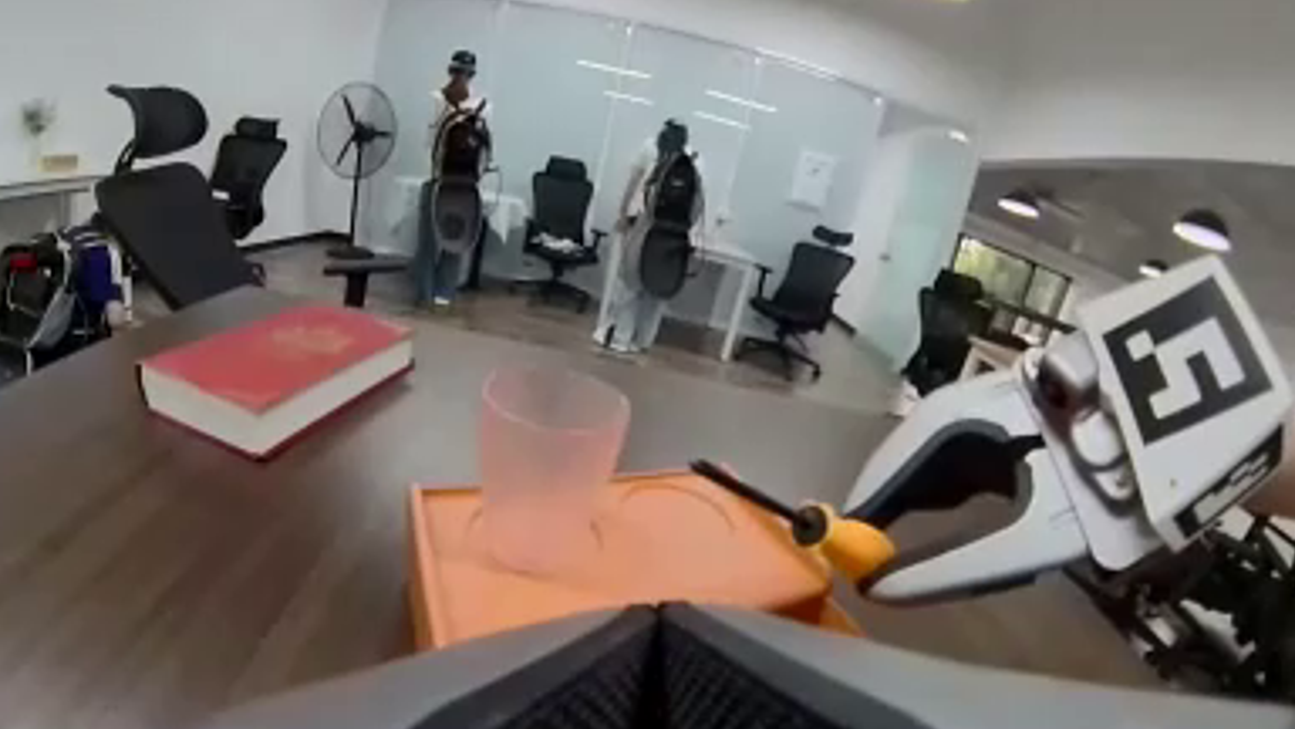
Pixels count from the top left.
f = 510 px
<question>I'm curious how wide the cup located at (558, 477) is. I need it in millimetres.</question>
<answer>~65 millimetres</answer>
